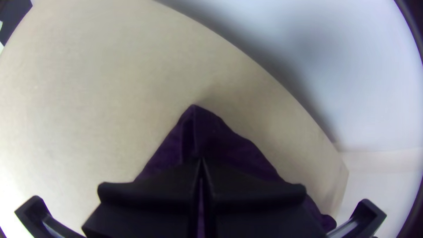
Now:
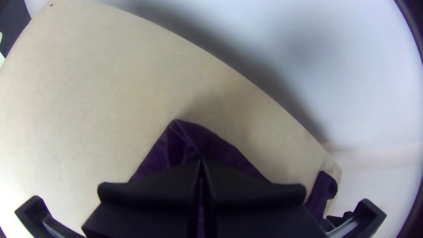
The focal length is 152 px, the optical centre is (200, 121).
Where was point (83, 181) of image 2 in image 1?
[81, 180]
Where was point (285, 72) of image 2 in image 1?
[298, 67]
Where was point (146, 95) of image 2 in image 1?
[155, 82]
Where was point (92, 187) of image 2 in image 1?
[92, 186]
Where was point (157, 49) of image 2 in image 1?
[169, 33]
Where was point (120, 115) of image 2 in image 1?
[125, 104]
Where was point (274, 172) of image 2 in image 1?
[290, 171]
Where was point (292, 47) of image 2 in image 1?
[306, 41]
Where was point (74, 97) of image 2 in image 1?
[73, 84]
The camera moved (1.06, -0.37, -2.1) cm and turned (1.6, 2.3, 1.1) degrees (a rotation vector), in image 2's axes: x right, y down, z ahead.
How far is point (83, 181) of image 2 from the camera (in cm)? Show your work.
Match in image 1: (81, 180)
Lens distortion: too large to triangulate
Depth by eye ~ 10.9 cm
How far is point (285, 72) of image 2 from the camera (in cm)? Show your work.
Match in image 1: (298, 67)
Lens distortion: too large to triangulate
Depth by eye ~ 40.2 cm
